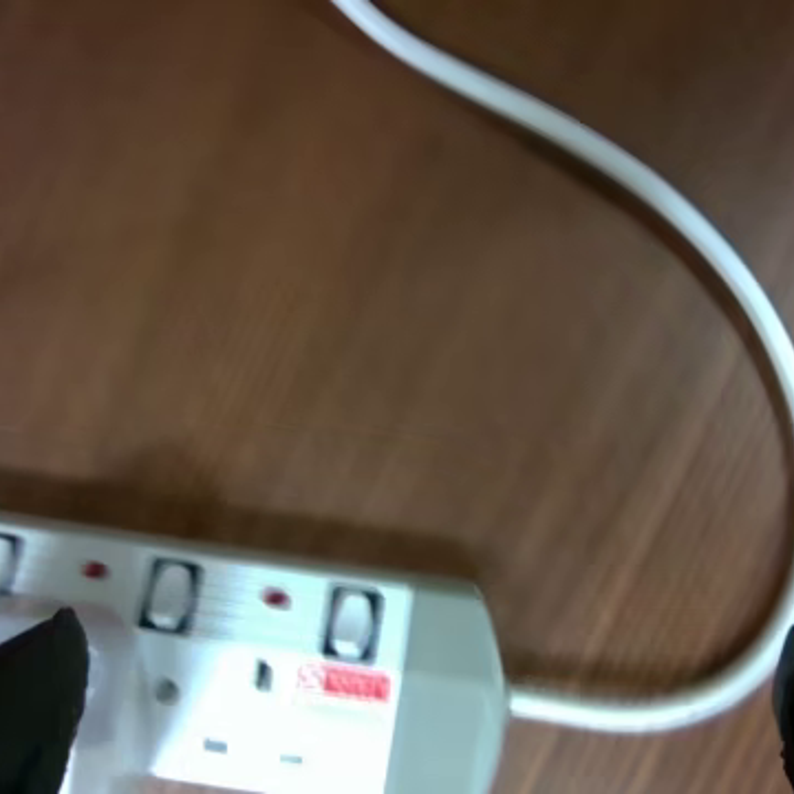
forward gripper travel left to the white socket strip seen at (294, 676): 82 mm.
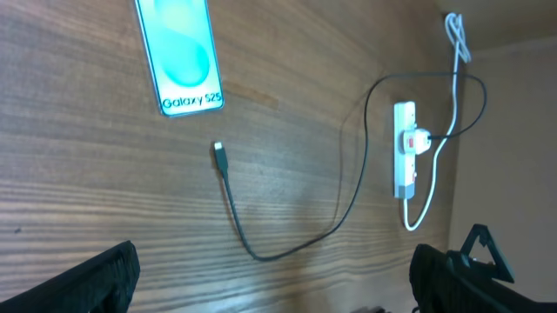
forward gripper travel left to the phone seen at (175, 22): 230 mm.
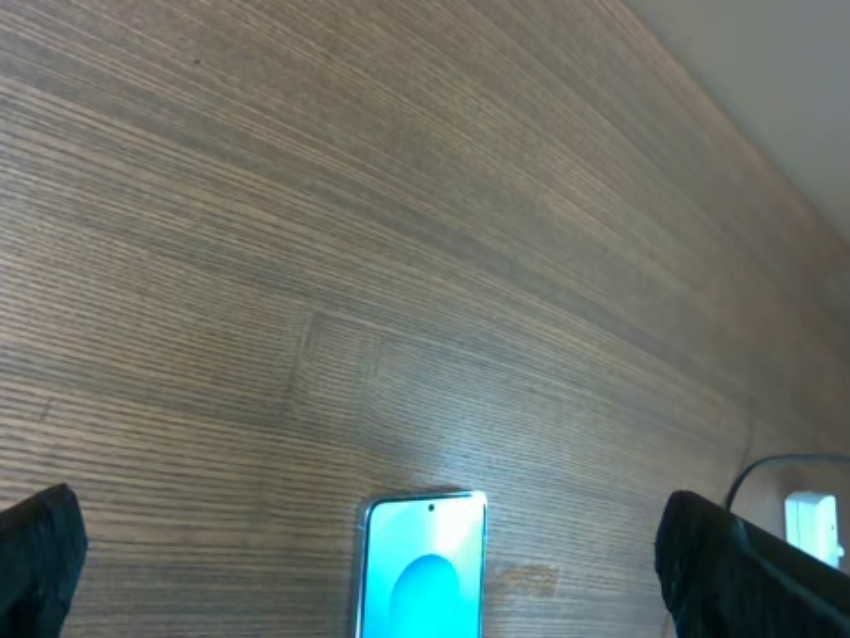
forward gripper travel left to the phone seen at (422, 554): 117 mm.
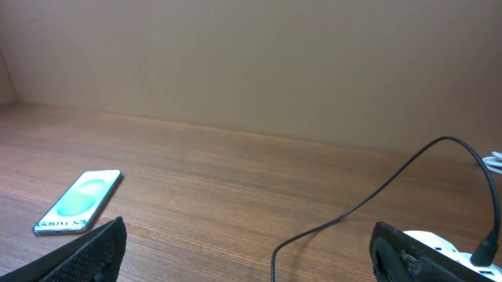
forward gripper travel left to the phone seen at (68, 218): 199 mm.
